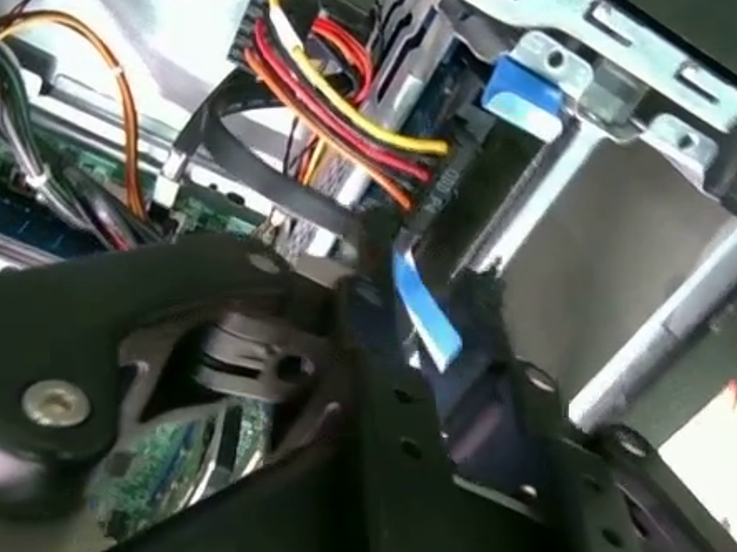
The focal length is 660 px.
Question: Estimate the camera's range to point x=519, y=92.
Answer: About 13.7 centimetres.

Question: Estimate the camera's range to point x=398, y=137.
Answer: About 14.5 centimetres.

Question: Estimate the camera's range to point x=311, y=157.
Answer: About 23.5 centimetres.

